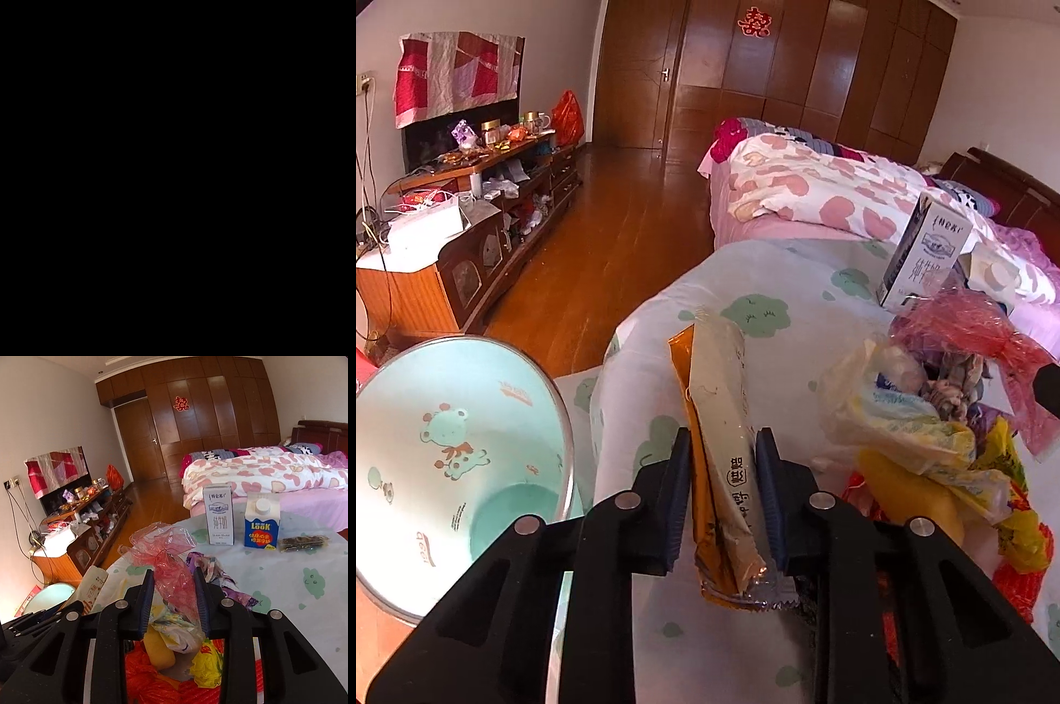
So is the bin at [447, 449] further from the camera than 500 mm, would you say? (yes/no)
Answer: No.
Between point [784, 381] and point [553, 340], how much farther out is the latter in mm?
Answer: About 824 mm.
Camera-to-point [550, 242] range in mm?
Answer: About 1498 mm.
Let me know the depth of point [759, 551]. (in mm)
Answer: About 88 mm.
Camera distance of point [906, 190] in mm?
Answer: About 1143 mm.
